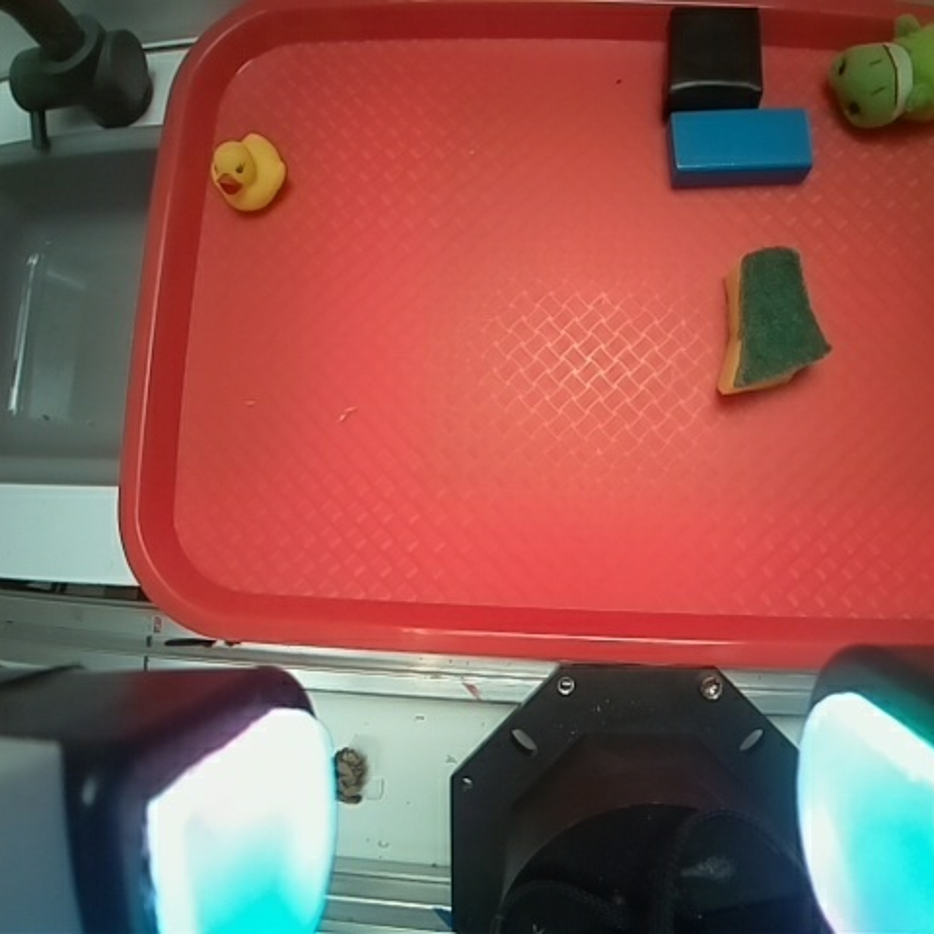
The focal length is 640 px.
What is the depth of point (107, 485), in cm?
30.3
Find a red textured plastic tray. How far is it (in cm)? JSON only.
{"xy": [440, 446], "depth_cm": 28.7}
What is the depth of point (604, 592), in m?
0.28
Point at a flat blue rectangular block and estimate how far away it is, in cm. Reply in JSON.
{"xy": [742, 146], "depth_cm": 27.4}
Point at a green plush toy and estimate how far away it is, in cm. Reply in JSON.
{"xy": [909, 76], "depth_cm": 25.6}
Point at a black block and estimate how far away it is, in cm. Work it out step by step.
Pixel: (715, 61)
Opposite edges: (668, 63), (761, 63)
Span in pixels = 761 - 668 = 93 px
Actual span: about 4.1 cm
Distance = focal length * actual span / span in pixels = 640 * 4.1 / 93 = 28.2 cm
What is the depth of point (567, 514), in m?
0.28
